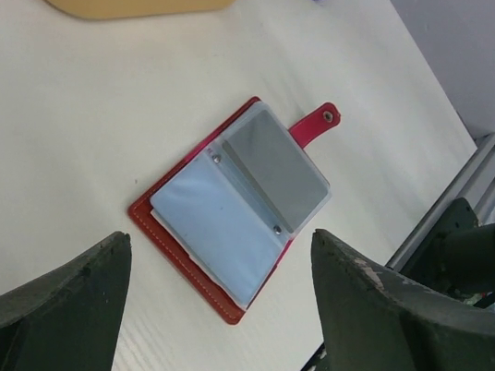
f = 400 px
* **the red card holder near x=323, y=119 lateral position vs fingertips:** Right 0.09 m
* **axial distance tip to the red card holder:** 0.18 m
